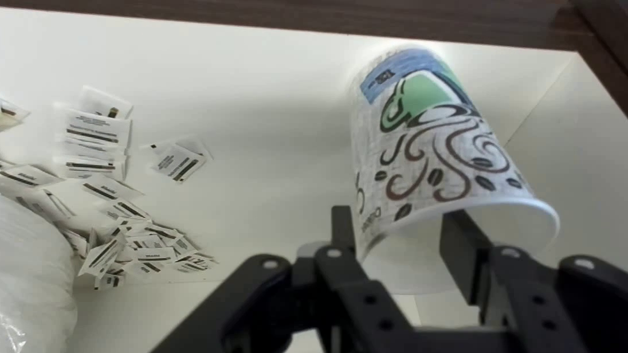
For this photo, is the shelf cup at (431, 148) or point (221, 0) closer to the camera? The shelf cup at (431, 148) is closest.
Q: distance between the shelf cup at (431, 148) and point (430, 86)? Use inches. Estimated: 1.7 inches.
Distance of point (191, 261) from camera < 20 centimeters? No.
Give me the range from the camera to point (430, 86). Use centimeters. It's about 19.6 centimeters away.
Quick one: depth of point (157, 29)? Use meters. 0.205 meters, roughly.
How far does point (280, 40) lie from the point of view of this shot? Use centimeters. 21.7 centimeters or so.
